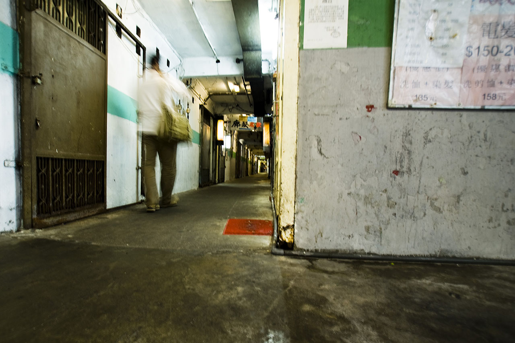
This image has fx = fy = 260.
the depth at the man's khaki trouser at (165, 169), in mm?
approx. 3427 millimeters
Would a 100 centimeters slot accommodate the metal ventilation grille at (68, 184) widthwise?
yes
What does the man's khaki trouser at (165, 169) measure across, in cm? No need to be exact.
approx. 43 centimeters
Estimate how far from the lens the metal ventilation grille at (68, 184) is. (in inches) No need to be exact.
approx. 108 inches
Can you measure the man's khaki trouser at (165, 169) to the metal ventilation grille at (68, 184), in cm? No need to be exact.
approx. 105 centimeters
